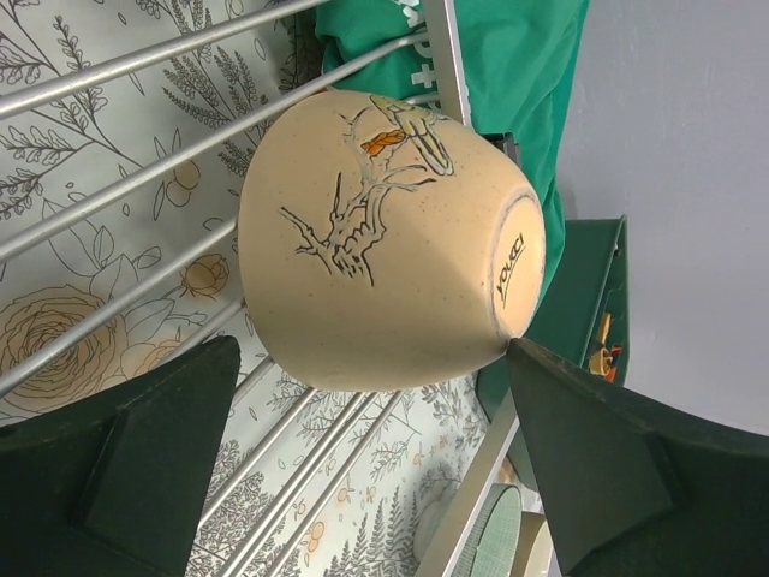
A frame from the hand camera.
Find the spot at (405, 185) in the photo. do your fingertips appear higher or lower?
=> Lower.
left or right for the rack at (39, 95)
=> Left.
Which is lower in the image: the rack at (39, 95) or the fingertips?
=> The fingertips.
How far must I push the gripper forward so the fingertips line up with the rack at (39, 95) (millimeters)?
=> 34 millimeters.
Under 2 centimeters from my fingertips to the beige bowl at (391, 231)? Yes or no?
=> No.
